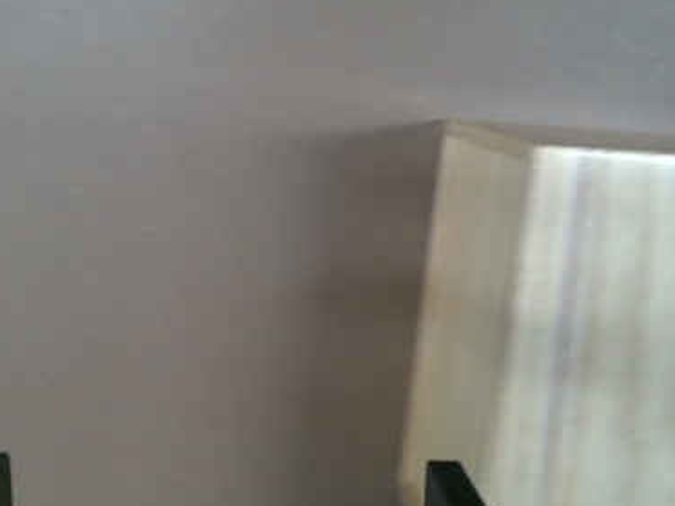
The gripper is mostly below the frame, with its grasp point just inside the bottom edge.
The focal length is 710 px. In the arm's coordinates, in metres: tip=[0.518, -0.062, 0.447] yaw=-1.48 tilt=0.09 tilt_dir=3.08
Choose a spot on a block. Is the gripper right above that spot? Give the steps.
Block: at (626, 352)
Going straight down, the gripper lands at: (258, 211)
Error right in the image ≈ 0.219 m
Error up in the image ≈ -0.055 m
Image right, in the arm's axes = (cos(yaw), sin(yaw)) = (cos(-1.48), sin(-1.48)) = (0.091, -0.996)
Image up, in the arm's axes = (-sin(yaw), cos(yaw)) = (0.996, 0.091)
Move = error right * image right + error up * image up = 0.219 * (0.091, -0.996) + (-0.055) * (0.996, 0.091) = (-0.035, -0.223) m
Goal = tip + move = (0.518, -0.062) + (-0.035, -0.223) = (0.483, -0.285) m
Length of the move = sqrt((-0.035)^2 + (-0.223)^2) = 0.226 m
Lined up (within 0.02 m)? 0.226 >= 0.02, so no
